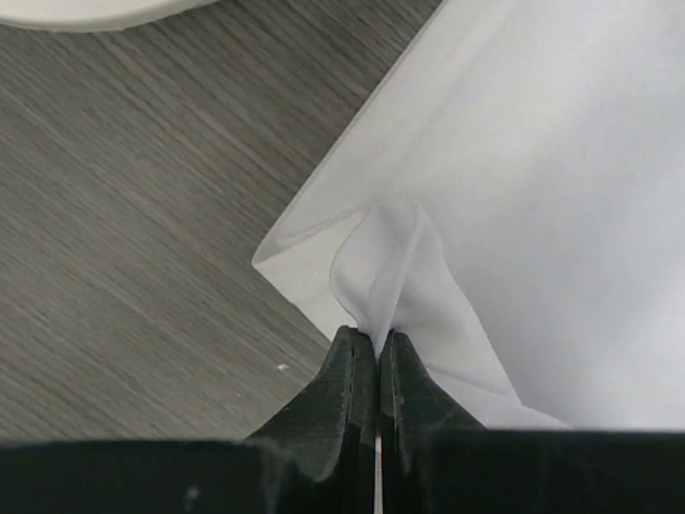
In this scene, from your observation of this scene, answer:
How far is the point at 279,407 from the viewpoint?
0.685 feet

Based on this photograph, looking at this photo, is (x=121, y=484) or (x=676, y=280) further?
(x=676, y=280)

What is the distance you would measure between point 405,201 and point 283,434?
128 mm

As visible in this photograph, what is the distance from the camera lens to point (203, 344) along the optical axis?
20.6cm

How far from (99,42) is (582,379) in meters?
0.20

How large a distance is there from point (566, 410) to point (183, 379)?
140mm

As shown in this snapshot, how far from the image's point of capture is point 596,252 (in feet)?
0.67

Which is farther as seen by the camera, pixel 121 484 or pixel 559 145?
pixel 559 145

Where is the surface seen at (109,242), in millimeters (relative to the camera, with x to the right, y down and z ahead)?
(-78, -5, 202)

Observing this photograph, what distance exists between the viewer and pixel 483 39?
19.5 cm

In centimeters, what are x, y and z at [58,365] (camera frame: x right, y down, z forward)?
(-9.7, 3.8, 20.7)

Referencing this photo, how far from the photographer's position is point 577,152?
19.8cm

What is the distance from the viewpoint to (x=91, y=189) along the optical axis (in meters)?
0.20

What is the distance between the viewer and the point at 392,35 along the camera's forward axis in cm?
19.5

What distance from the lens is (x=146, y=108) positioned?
0.647ft

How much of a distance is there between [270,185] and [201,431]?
90 mm

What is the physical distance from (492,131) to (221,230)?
98 millimetres

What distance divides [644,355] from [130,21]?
0.20m

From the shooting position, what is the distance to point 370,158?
0.652 ft

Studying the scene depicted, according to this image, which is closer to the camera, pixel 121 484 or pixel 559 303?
pixel 121 484

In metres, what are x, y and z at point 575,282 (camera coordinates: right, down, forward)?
(0.084, 0.009, 0.204)
